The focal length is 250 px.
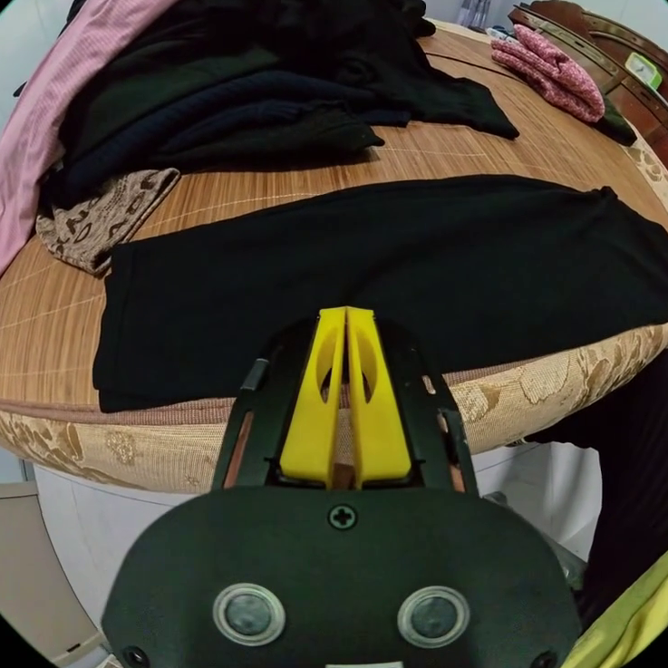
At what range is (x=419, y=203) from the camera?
269mm

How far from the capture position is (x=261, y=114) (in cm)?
25.3

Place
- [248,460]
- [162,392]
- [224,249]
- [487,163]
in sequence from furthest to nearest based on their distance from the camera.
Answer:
[487,163]
[224,249]
[162,392]
[248,460]

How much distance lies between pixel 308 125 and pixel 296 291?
230 millimetres

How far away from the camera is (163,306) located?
8.87 inches

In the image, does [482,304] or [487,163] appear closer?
[482,304]

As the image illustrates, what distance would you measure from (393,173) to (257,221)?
18.9 centimetres

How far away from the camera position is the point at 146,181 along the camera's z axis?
10.67 inches

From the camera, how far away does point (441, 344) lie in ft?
0.733

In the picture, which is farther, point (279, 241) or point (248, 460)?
point (279, 241)

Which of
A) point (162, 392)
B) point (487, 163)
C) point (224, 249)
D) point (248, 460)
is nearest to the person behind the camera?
point (248, 460)

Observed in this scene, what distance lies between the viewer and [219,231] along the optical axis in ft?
0.832

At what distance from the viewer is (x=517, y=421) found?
8.93 inches

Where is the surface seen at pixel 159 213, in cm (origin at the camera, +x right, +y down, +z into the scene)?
(-23.5, -15.7, 27.2)

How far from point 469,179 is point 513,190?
75mm

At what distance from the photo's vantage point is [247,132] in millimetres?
263

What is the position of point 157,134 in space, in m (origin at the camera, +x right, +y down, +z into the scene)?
(-0.248, -0.268, 0.233)

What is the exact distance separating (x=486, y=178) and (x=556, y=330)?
234 mm

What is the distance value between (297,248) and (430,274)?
13.6 cm

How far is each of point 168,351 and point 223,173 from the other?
0.803ft

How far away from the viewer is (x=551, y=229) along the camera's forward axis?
0.267 m

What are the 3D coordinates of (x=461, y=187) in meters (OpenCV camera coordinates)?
(0.171, -0.195, 0.281)

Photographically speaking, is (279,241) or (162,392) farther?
(279,241)
